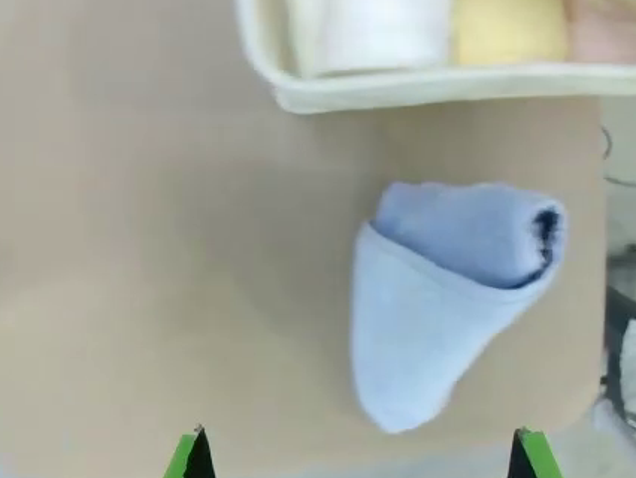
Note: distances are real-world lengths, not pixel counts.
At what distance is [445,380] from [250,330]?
0.164 metres

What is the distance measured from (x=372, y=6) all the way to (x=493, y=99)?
13.0 centimetres

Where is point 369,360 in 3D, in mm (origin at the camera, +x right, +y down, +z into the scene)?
(37, 87, 381)

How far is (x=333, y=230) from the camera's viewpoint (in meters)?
0.406

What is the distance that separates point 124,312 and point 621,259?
1.312 m

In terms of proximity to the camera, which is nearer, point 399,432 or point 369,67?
point 369,67

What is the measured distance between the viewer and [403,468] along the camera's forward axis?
146.6 centimetres

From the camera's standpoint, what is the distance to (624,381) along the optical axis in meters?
0.902

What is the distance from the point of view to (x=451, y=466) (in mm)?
1463

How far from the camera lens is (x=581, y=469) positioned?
1.462 metres

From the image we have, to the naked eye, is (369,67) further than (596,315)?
No

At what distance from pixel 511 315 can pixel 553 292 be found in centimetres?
20.1

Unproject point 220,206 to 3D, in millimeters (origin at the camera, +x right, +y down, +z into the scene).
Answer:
(-73, -25, 404)

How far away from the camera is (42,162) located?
1.312 feet

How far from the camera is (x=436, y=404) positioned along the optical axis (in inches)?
14.76

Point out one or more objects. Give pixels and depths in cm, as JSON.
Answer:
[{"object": "yellow towel", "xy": [509, 9], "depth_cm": 30.2}, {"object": "white towel", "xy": [387, 9], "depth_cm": 30.4}]

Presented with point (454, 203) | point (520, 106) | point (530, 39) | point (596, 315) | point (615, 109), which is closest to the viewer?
point (454, 203)

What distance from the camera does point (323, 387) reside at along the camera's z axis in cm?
43.1
